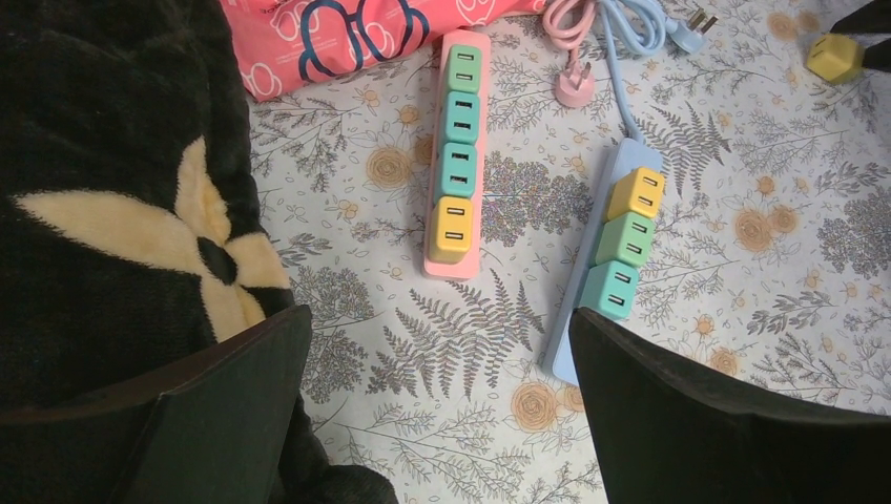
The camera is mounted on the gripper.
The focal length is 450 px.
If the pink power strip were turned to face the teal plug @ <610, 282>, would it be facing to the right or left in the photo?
right
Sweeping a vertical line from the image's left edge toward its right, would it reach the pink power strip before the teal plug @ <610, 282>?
yes
